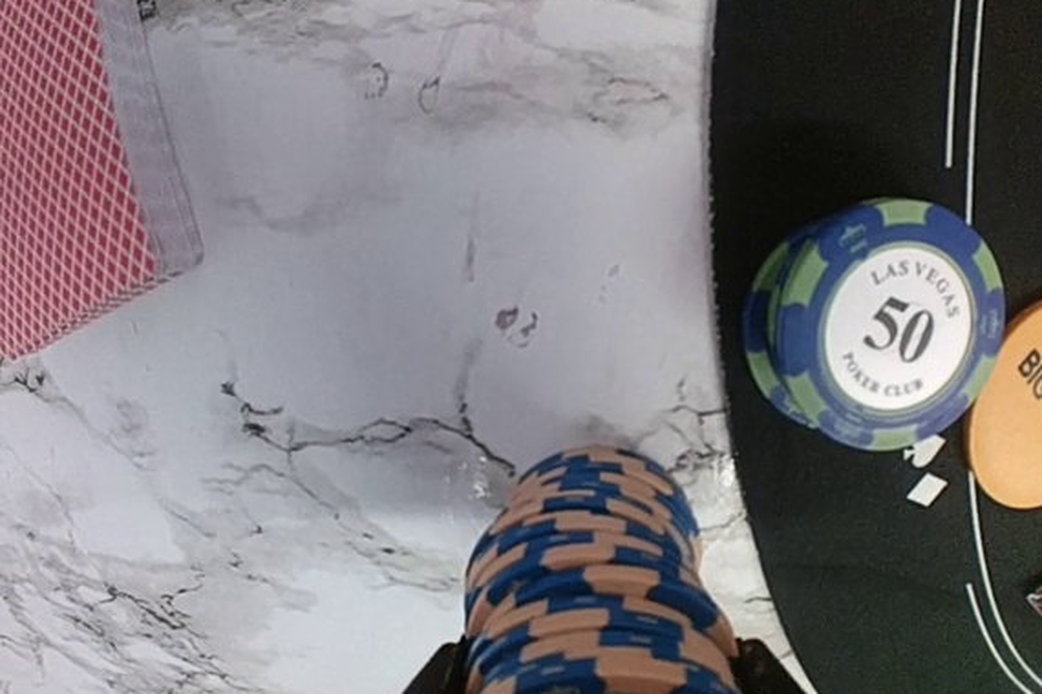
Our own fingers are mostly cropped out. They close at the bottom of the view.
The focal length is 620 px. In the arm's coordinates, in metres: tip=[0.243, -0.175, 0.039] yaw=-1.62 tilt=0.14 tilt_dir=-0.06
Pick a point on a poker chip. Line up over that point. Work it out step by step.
Poker chip: at (604, 649)
Going straight down, the gripper lands at: (602, 562)
Error right in the image ≈ 0.001 m
Error up in the image ≈ 0.026 m, ignoring height (the point only appears below the landing spot because of the viewpoint)
Image right, in the arm's axes = (cos(yaw), sin(yaw)) = (cos(-1.62), sin(-1.62)) = (-0.049, -0.999)
Image up, in the arm's axes = (-sin(yaw), cos(yaw)) = (0.999, -0.049)
Move = error right · image right + error up · image up = 0.001 · (-0.049, -0.999) + 0.026 · (0.999, -0.049) = (0.026, -0.002) m
Target = tip + move = (0.243, -0.175) + (0.026, -0.002) = (0.269, -0.177) m
Length of the move = √(0.026² + (-0.002)²) = 0.026 m
Lined up before moving (within 0.02 m)? 0.026 ≥ 0.02, so no
